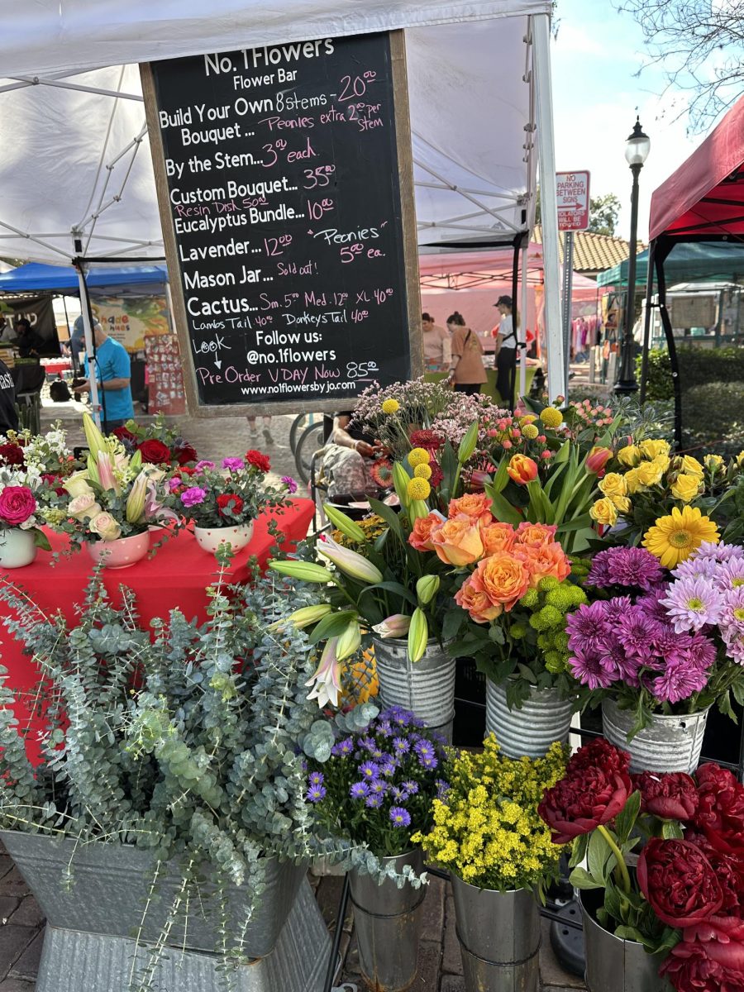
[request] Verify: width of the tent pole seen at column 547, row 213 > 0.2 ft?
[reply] No.
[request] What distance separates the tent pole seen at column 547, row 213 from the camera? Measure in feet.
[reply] Roughly 7.9 ft from the viewpoint.
